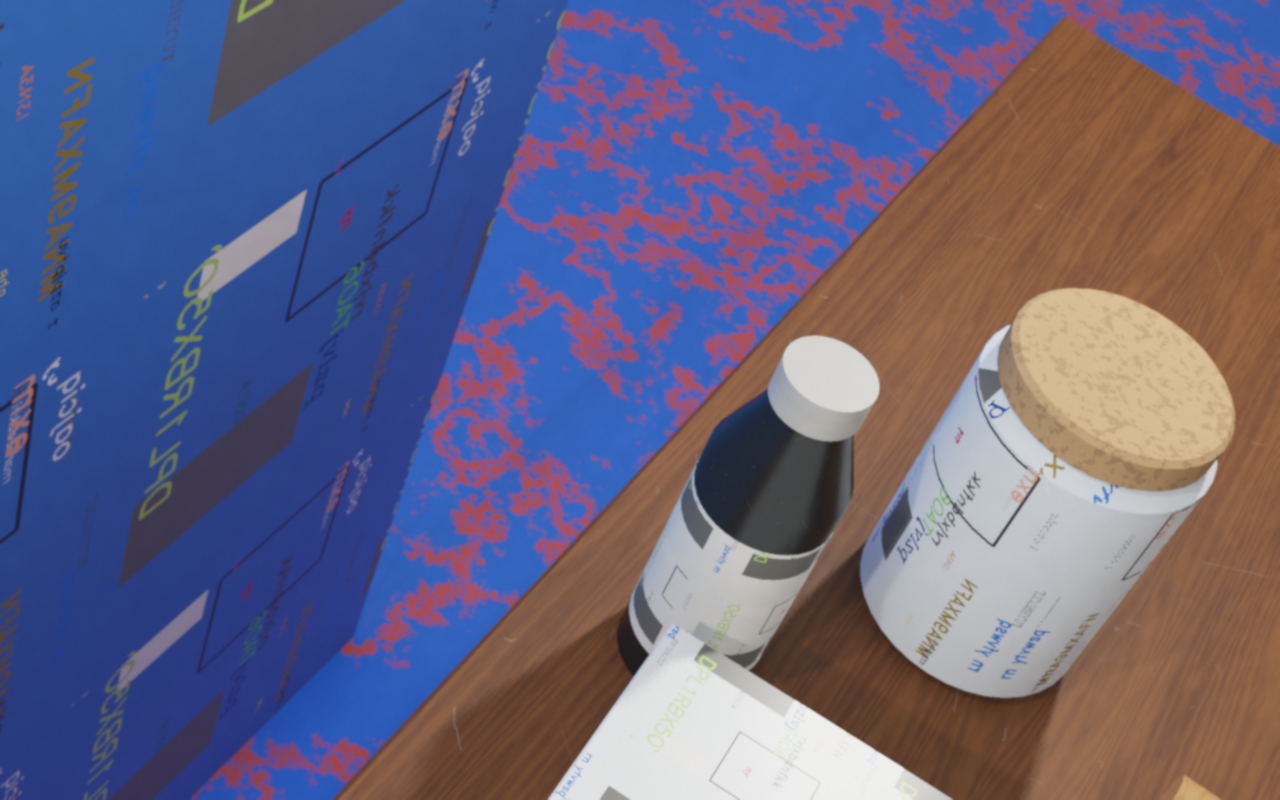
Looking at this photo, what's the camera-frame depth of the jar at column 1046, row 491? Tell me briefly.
About 63.1 cm.
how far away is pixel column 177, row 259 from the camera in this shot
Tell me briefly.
Estimated at 95.3 cm.
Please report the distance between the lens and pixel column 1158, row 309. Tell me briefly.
Roughly 89.4 cm from the viewpoint.
